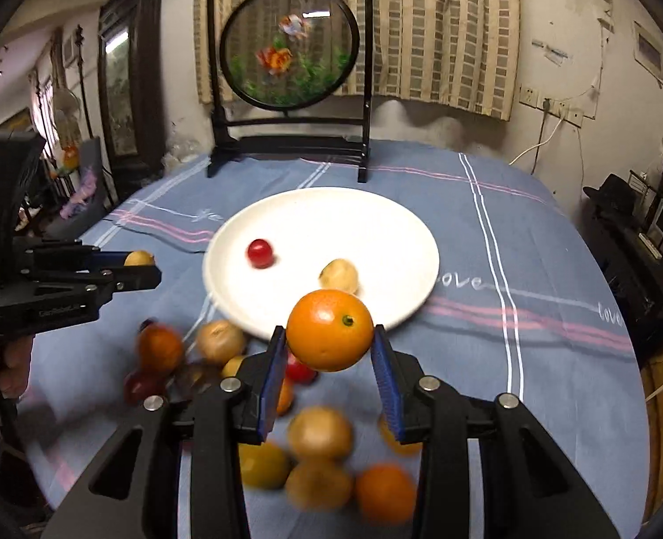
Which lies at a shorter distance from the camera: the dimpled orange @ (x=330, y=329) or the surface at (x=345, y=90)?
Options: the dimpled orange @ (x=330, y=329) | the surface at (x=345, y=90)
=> the dimpled orange @ (x=330, y=329)
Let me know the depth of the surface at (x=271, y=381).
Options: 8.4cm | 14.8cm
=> 8.4cm
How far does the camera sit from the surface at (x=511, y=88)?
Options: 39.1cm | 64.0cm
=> 64.0cm
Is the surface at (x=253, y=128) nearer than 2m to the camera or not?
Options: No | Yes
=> Yes
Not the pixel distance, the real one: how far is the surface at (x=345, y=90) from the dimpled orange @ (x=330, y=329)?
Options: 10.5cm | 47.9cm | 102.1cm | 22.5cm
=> 102.1cm
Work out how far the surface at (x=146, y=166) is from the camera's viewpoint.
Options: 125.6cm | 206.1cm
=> 125.6cm
